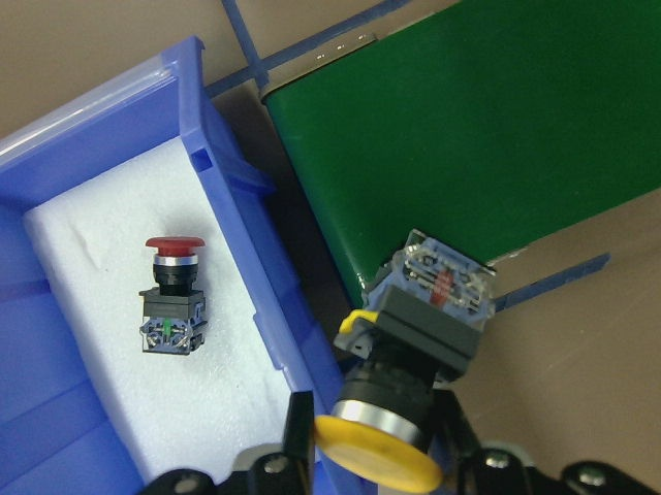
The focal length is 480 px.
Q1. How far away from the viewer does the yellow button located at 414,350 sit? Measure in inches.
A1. About 6 inches.

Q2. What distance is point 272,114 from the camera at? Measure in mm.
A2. About 301 millimetres.

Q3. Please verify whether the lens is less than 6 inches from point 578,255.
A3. No.

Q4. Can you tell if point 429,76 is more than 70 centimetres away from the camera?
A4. No.

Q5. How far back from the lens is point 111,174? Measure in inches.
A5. About 14 inches.

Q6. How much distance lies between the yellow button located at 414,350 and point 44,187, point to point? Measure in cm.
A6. About 32 centimetres.

